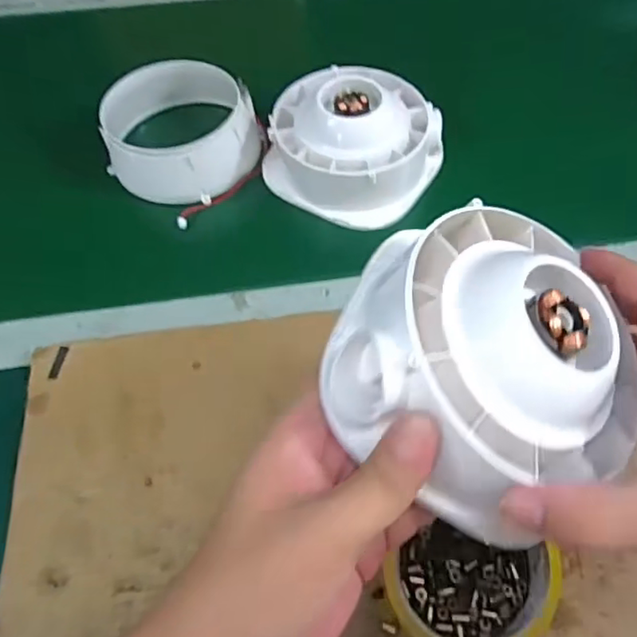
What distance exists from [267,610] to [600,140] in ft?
2.809

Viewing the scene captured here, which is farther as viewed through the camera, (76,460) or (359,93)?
(359,93)

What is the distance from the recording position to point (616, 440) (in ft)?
0.807

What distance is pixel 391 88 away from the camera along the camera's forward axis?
0.529 meters

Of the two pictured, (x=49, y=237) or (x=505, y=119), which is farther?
(x=505, y=119)

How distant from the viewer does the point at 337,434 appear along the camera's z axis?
24.7 cm

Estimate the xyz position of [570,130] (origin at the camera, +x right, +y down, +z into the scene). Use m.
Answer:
(0.373, -0.278, 0.860)

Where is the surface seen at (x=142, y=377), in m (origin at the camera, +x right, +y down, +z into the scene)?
(-0.115, 0.040, 0.432)

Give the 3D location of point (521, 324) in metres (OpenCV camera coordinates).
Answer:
(0.078, 0.002, 0.224)

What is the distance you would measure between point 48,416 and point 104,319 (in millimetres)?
80

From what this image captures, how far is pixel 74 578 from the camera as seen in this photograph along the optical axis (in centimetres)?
37.0

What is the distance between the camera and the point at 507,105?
2.836 ft

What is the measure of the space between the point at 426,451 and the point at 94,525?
24.6 centimetres

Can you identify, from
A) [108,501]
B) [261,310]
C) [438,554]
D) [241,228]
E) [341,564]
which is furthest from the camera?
[241,228]

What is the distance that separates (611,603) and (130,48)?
752 mm

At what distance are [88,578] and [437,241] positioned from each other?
10.96 inches

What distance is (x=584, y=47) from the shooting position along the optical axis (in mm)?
799

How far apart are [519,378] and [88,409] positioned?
30.4 centimetres

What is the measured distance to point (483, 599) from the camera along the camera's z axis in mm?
331

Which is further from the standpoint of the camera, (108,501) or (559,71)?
(559,71)

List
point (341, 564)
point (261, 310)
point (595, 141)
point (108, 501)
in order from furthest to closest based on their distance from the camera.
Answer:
point (595, 141) → point (261, 310) → point (108, 501) → point (341, 564)

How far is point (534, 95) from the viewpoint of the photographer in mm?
849

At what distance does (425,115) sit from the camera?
1.663 feet
